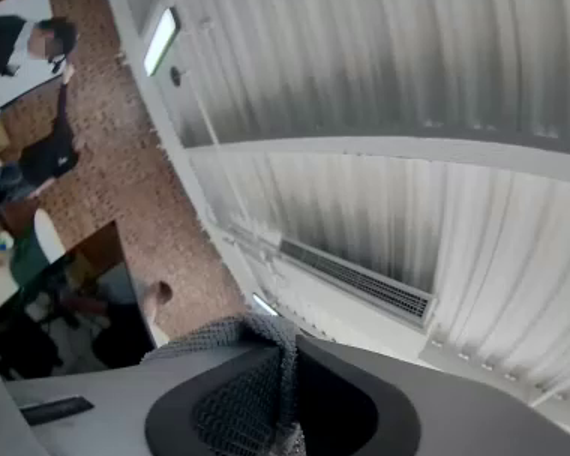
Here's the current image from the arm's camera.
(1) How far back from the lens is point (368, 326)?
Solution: Around 6.0 feet.
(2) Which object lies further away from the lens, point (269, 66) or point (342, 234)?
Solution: Point (342, 234).
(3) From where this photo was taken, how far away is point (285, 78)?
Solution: Around 4.6 feet.
